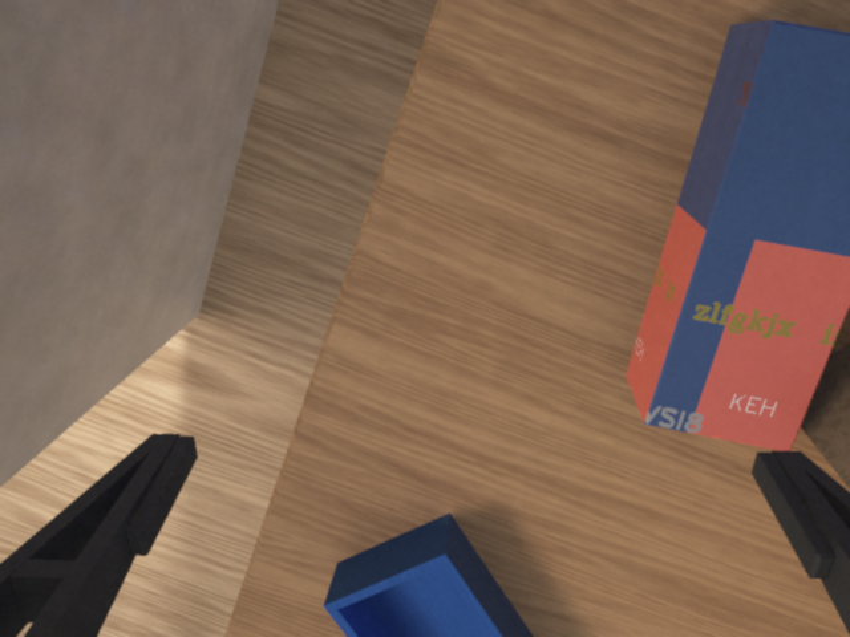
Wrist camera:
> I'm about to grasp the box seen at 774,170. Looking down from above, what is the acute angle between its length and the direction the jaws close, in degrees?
81°
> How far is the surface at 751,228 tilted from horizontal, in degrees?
0°
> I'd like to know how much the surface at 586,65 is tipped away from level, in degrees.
0°
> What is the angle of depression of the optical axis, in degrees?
69°
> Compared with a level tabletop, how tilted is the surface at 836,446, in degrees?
90°
